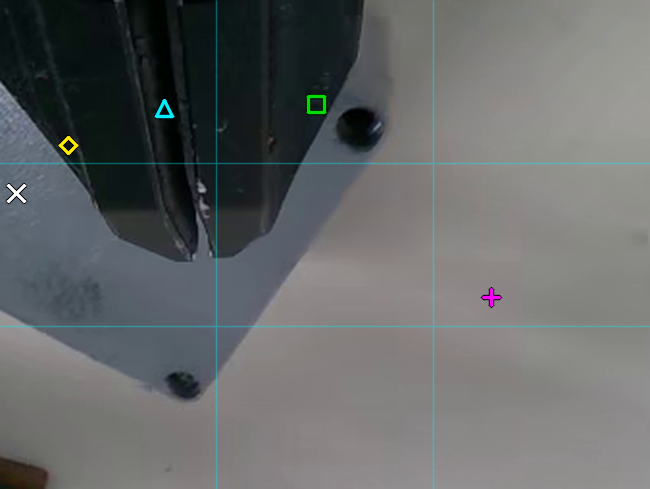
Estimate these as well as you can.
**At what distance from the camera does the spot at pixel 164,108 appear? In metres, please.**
Measured from the camera, the spot at pixel 164,108 is 0.068 m away.

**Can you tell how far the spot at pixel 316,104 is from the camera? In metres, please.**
The spot at pixel 316,104 is at a depth of 0.069 m.

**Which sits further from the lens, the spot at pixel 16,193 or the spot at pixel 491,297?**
Between the spot at pixel 491,297 and the spot at pixel 16,193, the one lying at greater depth is the spot at pixel 491,297.

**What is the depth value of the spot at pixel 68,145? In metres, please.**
The image puts the spot at pixel 68,145 at a depth of 0.069 m.

